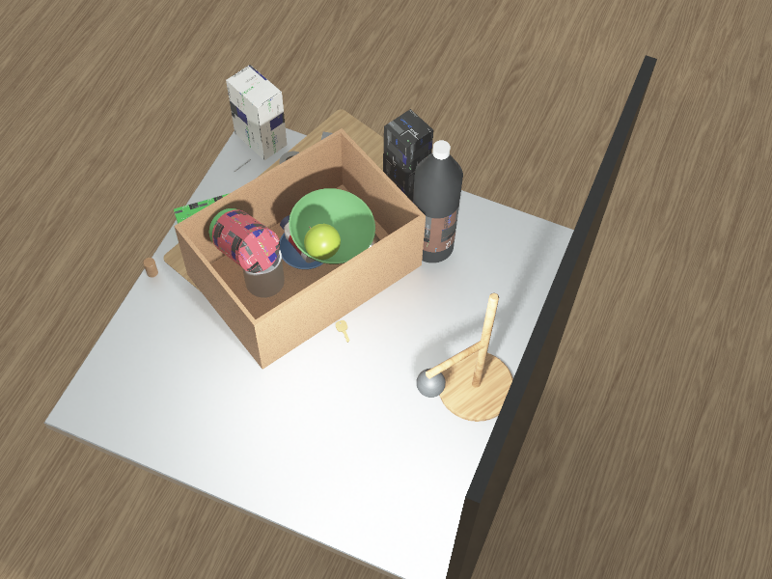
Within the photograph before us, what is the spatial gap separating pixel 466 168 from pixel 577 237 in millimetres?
1613

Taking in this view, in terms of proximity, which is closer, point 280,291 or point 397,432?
point 397,432

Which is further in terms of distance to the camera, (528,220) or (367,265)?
(528,220)

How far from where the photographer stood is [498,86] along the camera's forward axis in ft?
10.695

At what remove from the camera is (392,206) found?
2010mm

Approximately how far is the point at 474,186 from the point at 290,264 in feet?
3.768

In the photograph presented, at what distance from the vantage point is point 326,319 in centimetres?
197.0

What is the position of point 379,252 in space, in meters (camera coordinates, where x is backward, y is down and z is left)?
(-1.909, -0.068, 0.011)

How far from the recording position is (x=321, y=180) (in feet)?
6.899

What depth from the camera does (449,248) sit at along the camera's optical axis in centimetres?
205.4

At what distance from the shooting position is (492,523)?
8.332ft

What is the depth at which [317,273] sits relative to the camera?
2.053m

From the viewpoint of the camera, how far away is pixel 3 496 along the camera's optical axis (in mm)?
2553

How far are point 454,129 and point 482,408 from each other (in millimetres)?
1449

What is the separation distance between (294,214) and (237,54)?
4.885 ft

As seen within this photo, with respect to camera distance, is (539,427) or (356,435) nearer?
(356,435)

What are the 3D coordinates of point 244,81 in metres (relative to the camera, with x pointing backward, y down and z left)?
(-2.089, -0.416, 0.283)
